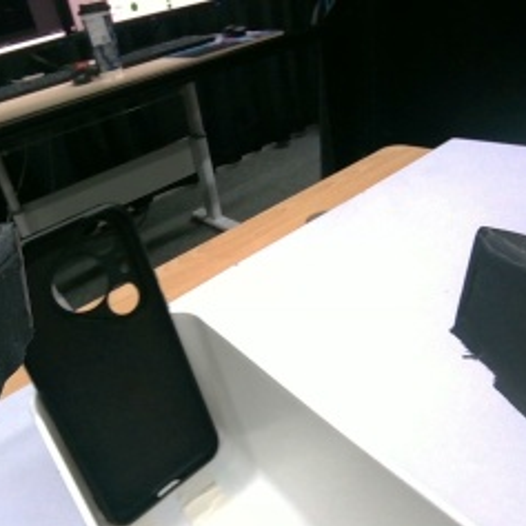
Input: Not the length, the width: how wide is the black phone case at <109, 369>? Report lengths in mm.
Output: 75
Input: How much distance separates the camera from the black phone case at <109, 369>? Report lengths in mm.
Output: 246
